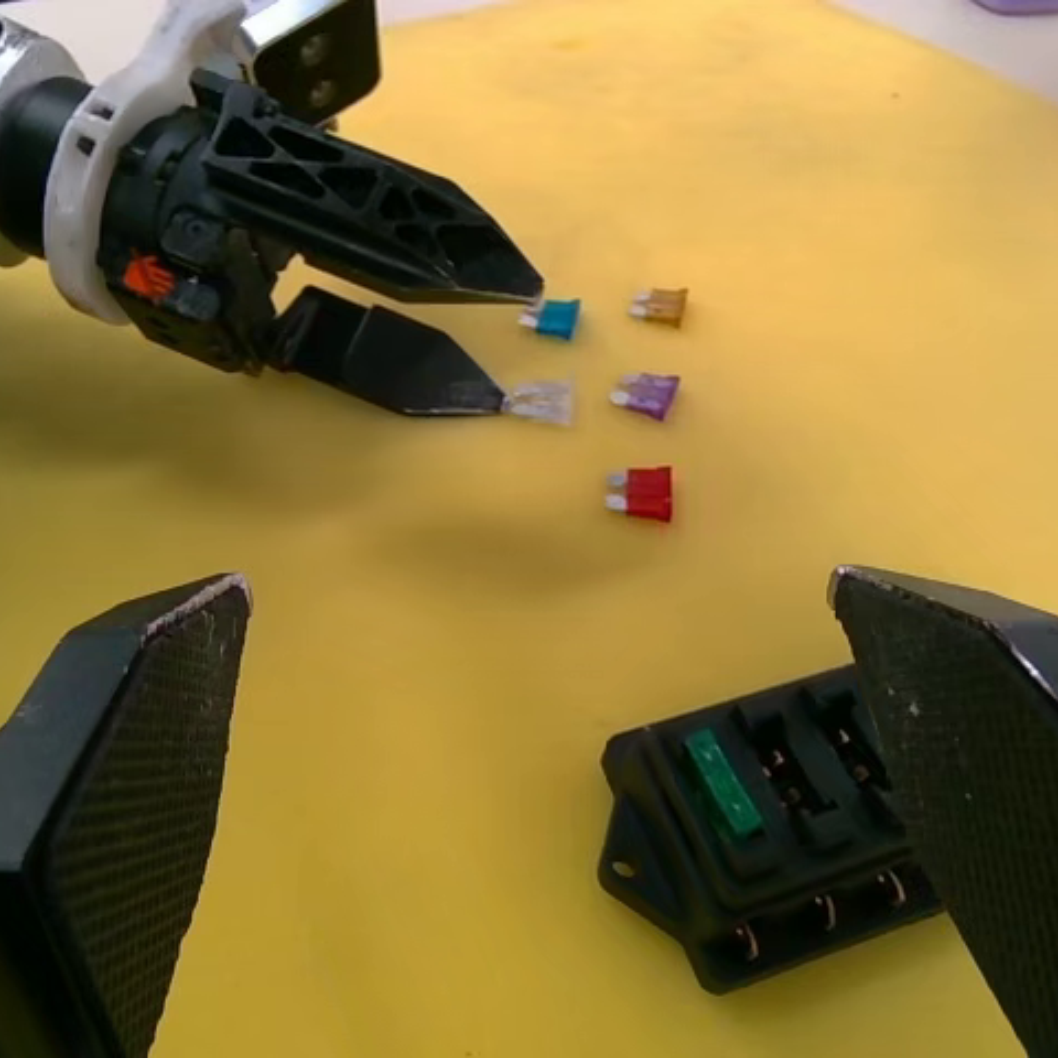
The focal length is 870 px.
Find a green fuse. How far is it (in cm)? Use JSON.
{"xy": [741, 821], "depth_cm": 14.7}
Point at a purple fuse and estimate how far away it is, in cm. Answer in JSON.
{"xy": [649, 395], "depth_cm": 27.3}
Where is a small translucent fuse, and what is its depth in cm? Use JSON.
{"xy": [545, 402], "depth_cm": 27.4}
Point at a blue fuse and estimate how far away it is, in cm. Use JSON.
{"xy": [545, 320], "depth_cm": 29.7}
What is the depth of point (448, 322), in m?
0.301
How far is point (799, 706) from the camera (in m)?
0.170
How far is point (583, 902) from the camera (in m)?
0.171
